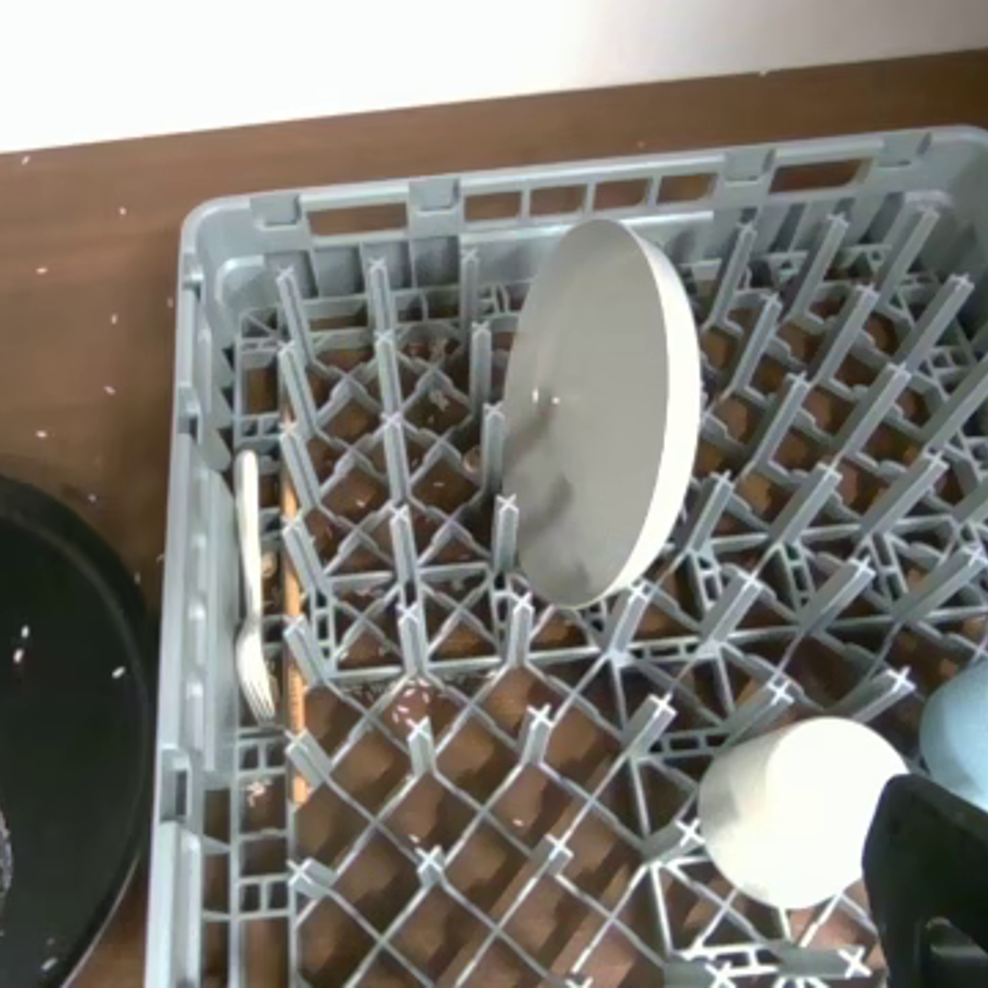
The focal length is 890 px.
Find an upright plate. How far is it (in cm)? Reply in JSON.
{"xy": [607, 413], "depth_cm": 42.5}
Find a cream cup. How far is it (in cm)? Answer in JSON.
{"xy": [800, 805], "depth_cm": 35.7}
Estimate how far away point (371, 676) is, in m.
0.485
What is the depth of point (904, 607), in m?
0.487
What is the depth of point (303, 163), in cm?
69.5
